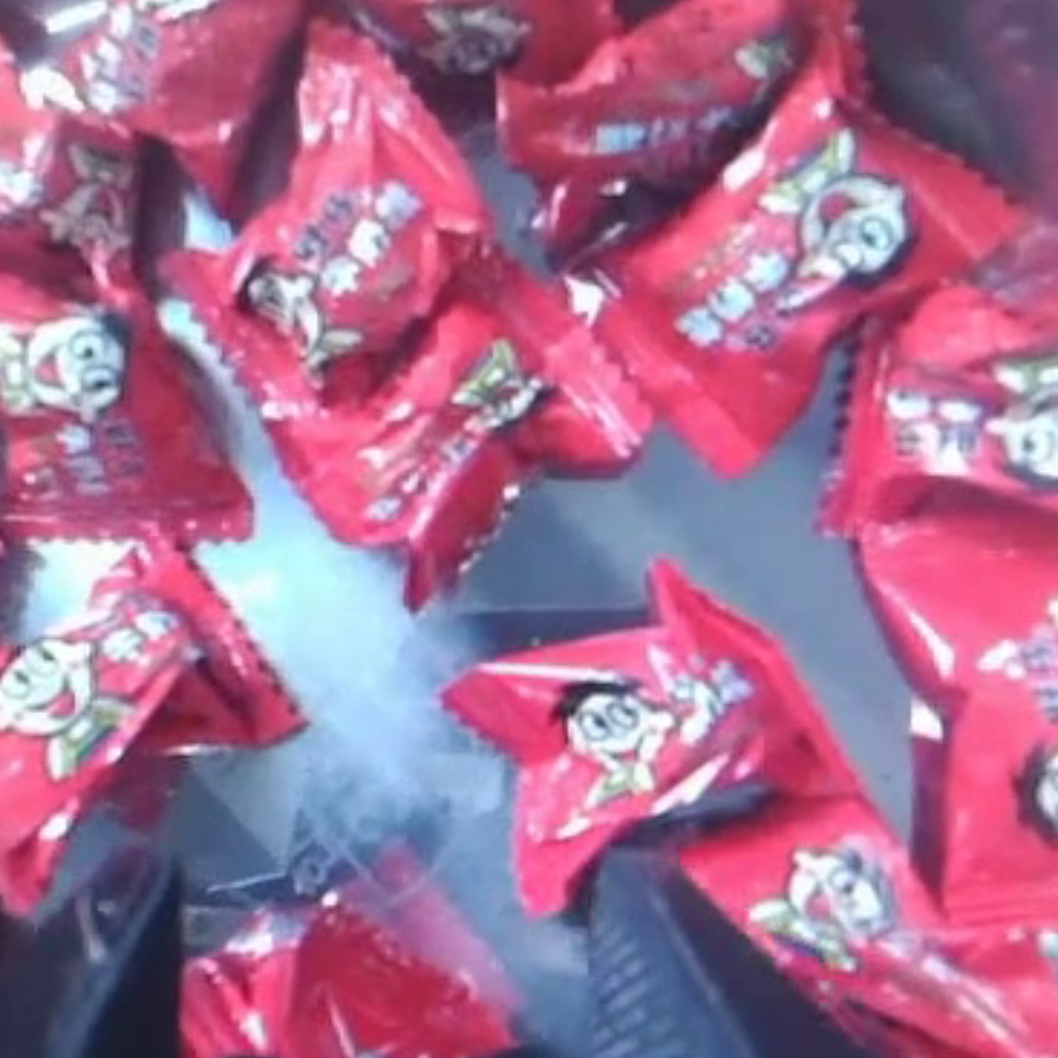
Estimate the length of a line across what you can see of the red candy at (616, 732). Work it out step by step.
Real span ≈ 3.1 cm
Edge pixels: (520, 773), (789, 660)
Span in pixels = sqrt((789 - 520)^2 + (773 - 660)^2) = 292 px
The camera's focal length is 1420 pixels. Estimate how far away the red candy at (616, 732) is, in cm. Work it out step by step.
Distance = focal length * real span / span in pixels = 1420 * 3.1 / 292 = 15.1 cm
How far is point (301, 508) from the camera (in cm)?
16.7
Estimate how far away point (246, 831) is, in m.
0.17
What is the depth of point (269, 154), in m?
0.16
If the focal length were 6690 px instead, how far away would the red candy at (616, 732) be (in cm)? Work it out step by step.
Distance = focal length * real span / span in pixels = 6690 * 3.1 / 292 = 71.0 cm
